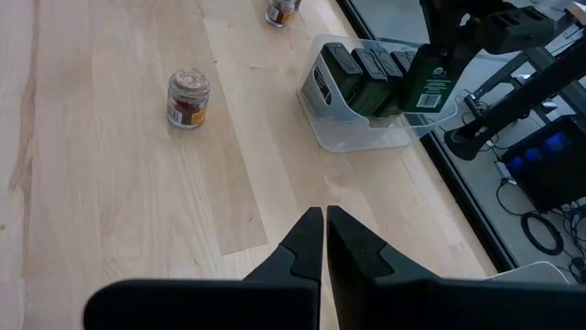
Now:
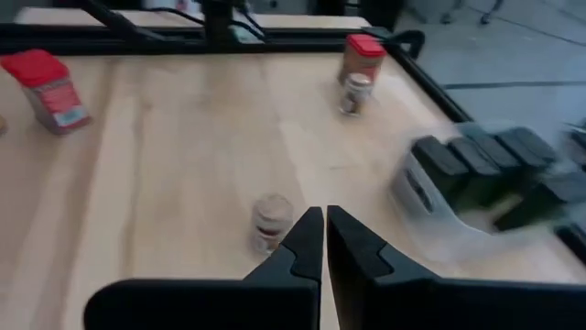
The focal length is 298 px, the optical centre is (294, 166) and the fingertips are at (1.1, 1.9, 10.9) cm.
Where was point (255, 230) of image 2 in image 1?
[171, 101]
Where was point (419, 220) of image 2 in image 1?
[322, 115]
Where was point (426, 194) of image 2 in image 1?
[329, 91]
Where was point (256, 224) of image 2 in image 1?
[172, 94]
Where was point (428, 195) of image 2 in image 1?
[330, 91]
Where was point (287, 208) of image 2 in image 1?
[204, 82]
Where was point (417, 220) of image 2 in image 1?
[321, 116]
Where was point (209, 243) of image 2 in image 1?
[121, 112]
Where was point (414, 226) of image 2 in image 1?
[317, 122]
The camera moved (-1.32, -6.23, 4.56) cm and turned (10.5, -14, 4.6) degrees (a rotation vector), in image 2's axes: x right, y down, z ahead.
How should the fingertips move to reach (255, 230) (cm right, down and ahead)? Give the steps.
In image 1: (171, 101)
Lens distortion: small
Corrected for the turn = (171, 101) rotated by (-10.5, 14, -4.6) degrees = (249, 166)
Shift in y = 166 - 230 = -64 px
Pixels from centre = 166 - 166 = 0 px
Depth = (focal length × move down - pixels from centre × move ahead) / shift = (298 × (-6.23) - 0 × 4.56) / (-64) = (-1856.54 - 0) / (-64) = -1856.54 / (-64) = 29.0 cm
Right of the camera = (x - centre x) × depth / focal length = (255 - 294) × 29.0 / 298 = -3.8 cm
Down from the camera = (y - centre y) × depth / focal length = (230 - 166) × 29.0 / 298 = 6.2 cm
Offset = (right, down, depth) - fingertips = (-3.8, 6.2, 29.0) - (1.1, 1.9, 10.9) = (-4.9, 4.3, 18.1) cm
Between the fingers? no
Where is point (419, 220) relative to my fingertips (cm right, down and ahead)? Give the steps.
In image 1: (322, 115)
Lens distortion: small
Corrected for the turn = (322, 115) rotated by (-10.5, 14, -4.6) degrees = (396, 164)
Shift in y = 164 - 220 = -56 px
Pixels from centre = 164 - 166 = -2 px
Depth = (focal length × move down - pixels from centre × move ahead) / shift = (298 × (-6.23) - (-2) × 4.56) / (-56) = (-1856.54 - (-9.12)) / (-56) = -1847.42 / (-56) = 33.0 cm
Right of the camera = (x - centre x) × depth / focal length = (419 - 294) × 33.0 / 298 = 13.8 cm
Down from the camera = (y - centre y) × depth / focal length = (220 - 166) × 33.0 / 298 = 6.0 cm
Offset = (right, down, depth) - fingertips = (13.8, 6.0, 33.0) - (1.1, 1.9, 10.9) = (12.7, 4.1, 22.1) cm
Between the fingers? no
